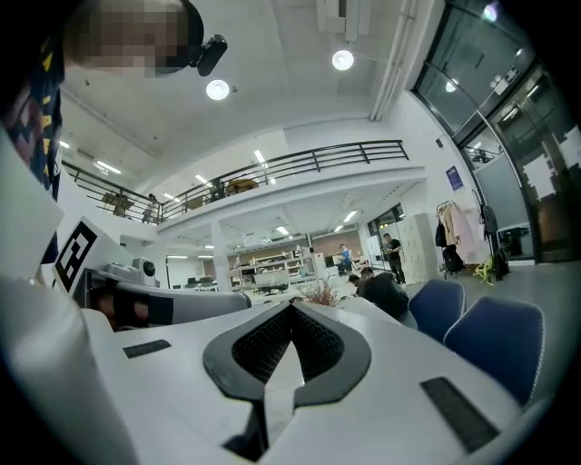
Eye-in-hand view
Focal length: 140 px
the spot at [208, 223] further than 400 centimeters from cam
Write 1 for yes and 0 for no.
0
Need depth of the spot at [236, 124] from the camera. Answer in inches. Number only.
129.9
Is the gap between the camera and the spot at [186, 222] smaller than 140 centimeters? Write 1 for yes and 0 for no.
0
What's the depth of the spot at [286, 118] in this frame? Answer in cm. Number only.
336.3
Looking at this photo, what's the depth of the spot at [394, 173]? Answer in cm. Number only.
269.8
